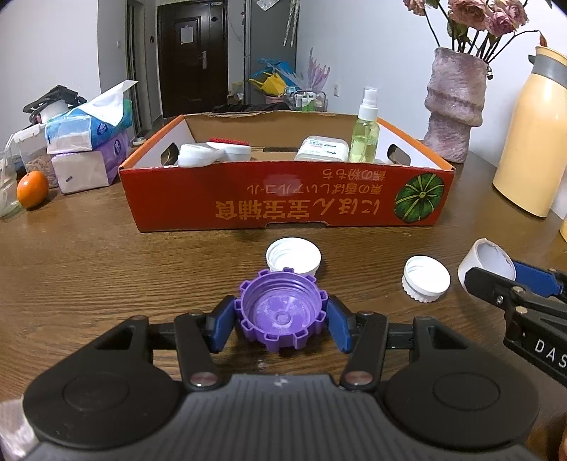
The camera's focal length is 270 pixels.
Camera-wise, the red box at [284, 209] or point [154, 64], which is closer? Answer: The red box at [284, 209]
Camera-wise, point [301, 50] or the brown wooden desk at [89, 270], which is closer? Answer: The brown wooden desk at [89, 270]
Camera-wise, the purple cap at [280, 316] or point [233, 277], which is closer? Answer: The purple cap at [280, 316]
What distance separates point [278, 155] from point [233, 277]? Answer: 0.265 metres
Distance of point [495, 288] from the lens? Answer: 0.122 metres
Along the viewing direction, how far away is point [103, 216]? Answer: 0.266 metres
